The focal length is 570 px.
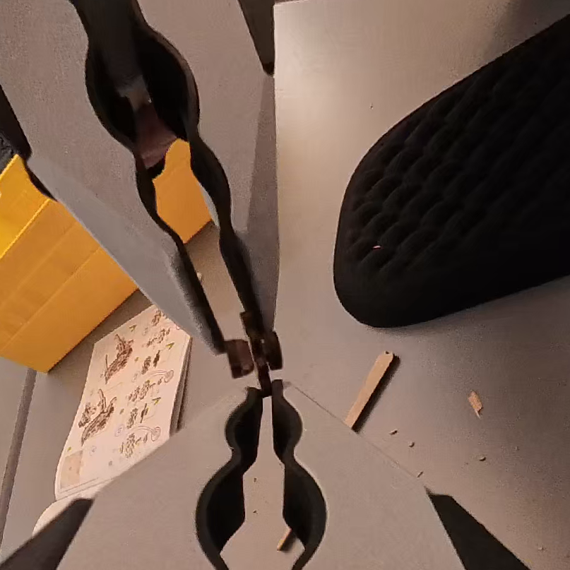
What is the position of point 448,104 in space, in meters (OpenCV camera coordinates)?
(0.078, -0.080, 0.315)

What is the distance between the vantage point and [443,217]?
0.889ft

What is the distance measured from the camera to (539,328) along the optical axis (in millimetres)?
226

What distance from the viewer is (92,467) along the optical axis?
0.392m

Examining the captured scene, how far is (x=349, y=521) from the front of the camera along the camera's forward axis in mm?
84

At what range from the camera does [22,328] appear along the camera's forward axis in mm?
516

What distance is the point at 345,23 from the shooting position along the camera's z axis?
0.501 m

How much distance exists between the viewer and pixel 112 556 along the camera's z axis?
76mm

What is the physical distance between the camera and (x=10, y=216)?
67.2 centimetres

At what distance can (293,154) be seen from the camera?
1.471 ft
